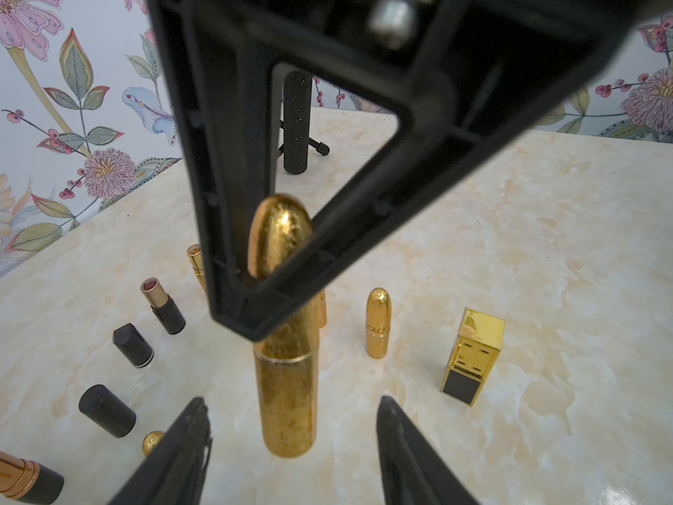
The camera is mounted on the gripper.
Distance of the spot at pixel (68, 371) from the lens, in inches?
10.7
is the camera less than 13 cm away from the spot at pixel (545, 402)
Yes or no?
no
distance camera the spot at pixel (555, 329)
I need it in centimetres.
29.3
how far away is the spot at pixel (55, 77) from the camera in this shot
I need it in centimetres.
38.3
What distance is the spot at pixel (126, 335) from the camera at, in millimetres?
252
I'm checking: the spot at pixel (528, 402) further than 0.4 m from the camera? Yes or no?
no
